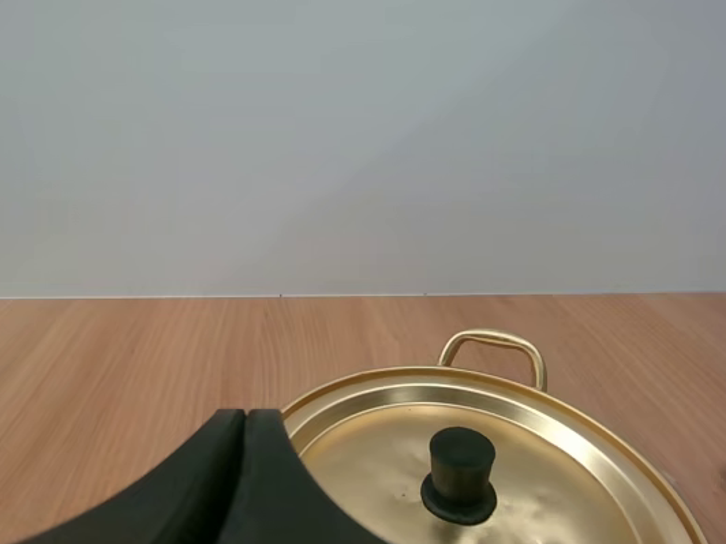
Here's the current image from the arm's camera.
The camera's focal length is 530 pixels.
Q1. Rotate the picture 90 degrees clockwise: which edge, top or bottom, is the lid now closer to? Return JSON.
A1. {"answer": "bottom"}

Q2. With columns numbered from the left edge, is the column shift that would bring the lid to the centre positive or negative? Return JSON.
A2. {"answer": "negative"}

